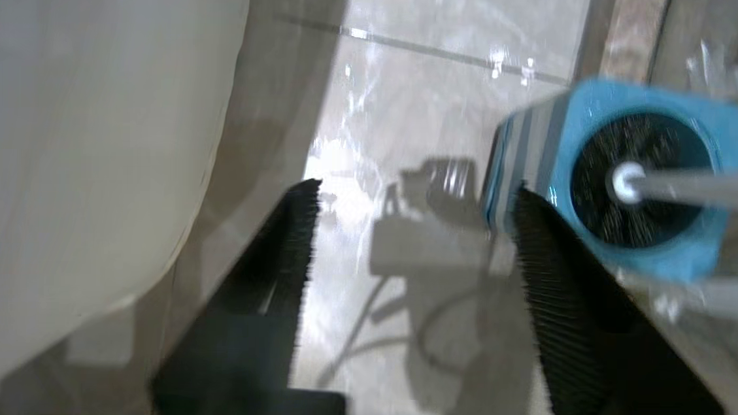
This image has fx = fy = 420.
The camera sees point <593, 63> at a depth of 338 mm.
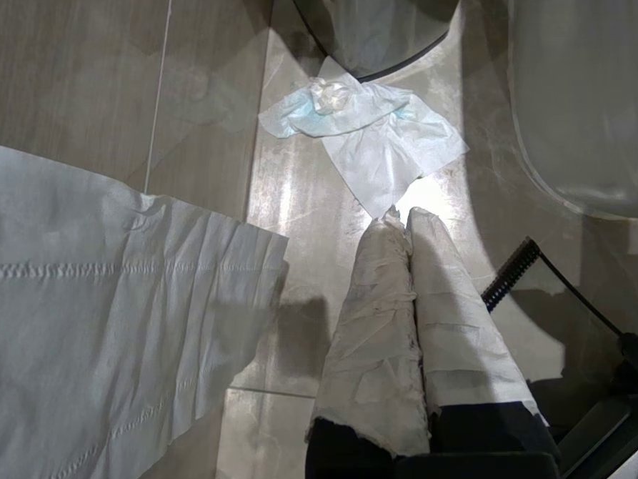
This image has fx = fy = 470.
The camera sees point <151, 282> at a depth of 157 mm.
